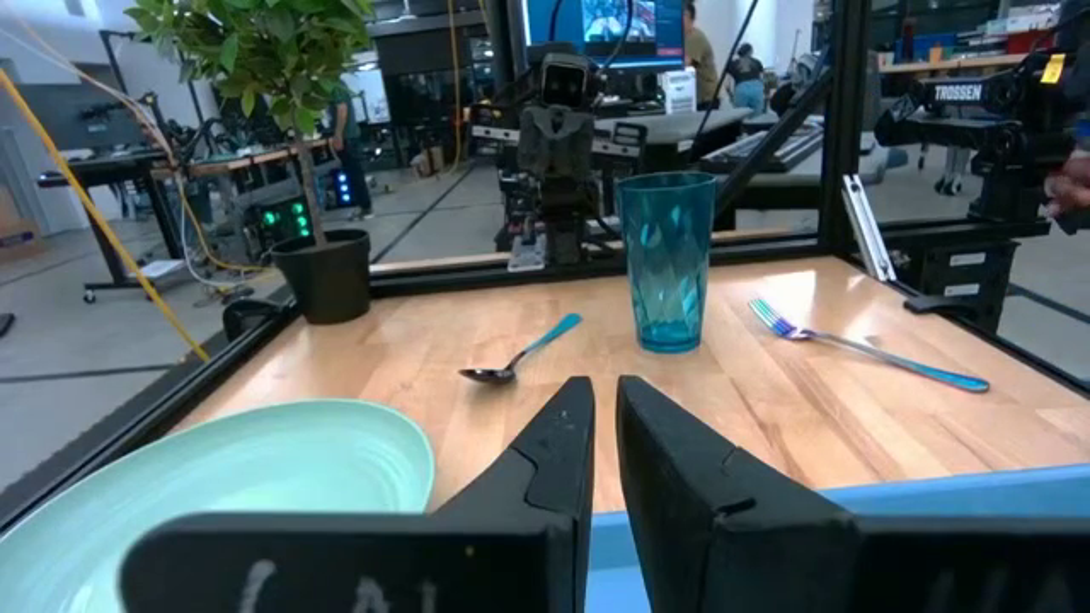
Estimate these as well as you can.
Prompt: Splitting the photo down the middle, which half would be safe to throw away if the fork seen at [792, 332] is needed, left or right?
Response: Left.

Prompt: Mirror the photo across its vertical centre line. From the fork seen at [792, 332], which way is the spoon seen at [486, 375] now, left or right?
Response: Right.

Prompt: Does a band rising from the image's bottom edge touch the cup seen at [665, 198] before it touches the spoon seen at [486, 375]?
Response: No.

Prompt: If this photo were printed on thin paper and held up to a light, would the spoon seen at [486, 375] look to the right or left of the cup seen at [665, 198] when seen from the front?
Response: Left.

